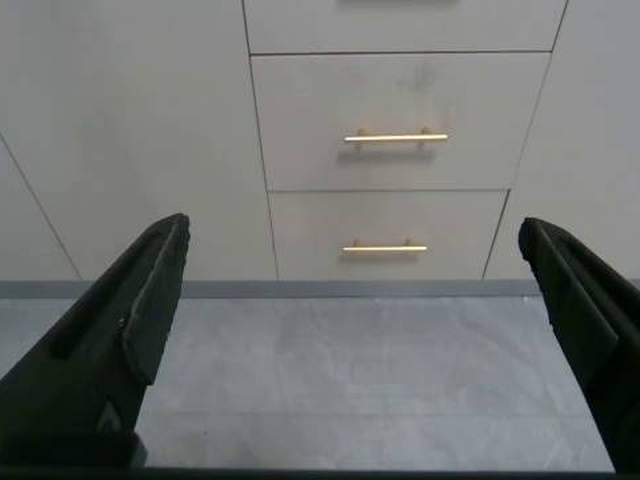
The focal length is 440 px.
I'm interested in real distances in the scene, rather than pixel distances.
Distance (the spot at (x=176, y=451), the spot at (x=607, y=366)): 0.758 m
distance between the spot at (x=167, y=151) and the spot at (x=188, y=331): 0.378 m
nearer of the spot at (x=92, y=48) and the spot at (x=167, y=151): The spot at (x=92, y=48)
